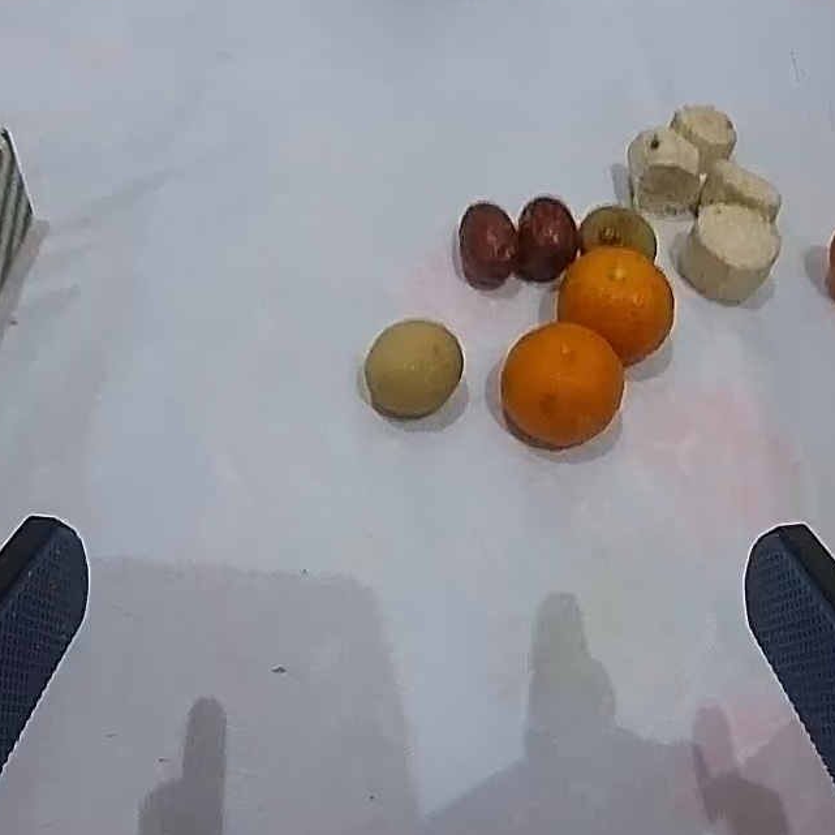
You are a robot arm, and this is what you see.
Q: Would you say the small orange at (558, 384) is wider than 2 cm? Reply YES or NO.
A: YES.
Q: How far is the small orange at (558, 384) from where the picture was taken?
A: 19.4 cm.
